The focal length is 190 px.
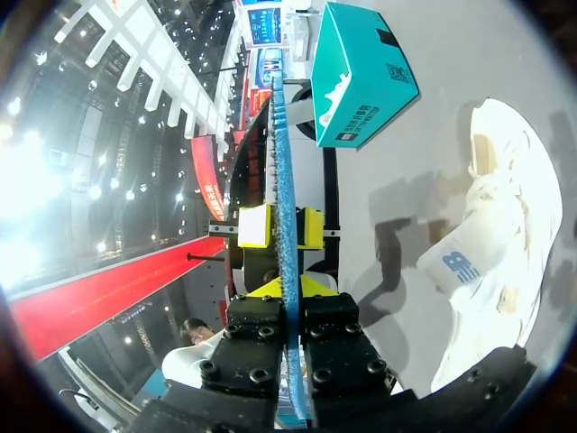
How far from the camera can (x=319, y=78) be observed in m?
0.59

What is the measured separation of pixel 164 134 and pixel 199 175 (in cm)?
186.2

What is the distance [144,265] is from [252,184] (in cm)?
407.9

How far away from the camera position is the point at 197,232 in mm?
6009

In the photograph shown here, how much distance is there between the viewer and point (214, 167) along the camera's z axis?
5800 mm

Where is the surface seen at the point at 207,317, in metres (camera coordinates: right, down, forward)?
(-3.117, 4.021, 5.703)

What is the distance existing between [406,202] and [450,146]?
16.4 centimetres

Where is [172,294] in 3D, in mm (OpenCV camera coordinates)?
(-3963, 2868, 4940)

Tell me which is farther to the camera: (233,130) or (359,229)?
(233,130)

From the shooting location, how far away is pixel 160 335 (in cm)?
389.8

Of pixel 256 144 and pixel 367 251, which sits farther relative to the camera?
pixel 256 144

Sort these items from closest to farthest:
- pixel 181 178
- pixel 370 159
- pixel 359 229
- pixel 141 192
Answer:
pixel 370 159 → pixel 359 229 → pixel 141 192 → pixel 181 178

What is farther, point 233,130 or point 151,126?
point 233,130

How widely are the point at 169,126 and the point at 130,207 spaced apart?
2850mm

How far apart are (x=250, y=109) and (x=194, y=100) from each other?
224.7cm

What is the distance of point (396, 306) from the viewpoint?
35.5 cm

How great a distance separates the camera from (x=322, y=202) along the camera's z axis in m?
2.53

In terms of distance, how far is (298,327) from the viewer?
7.8 cm

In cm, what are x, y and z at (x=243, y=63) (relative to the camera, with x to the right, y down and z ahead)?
(-206.5, -610.6, 623.3)

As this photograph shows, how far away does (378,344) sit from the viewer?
40.0 centimetres

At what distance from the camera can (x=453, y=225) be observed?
0.21 metres

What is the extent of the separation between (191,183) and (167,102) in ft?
9.88

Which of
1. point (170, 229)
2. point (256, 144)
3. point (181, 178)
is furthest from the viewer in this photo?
point (181, 178)
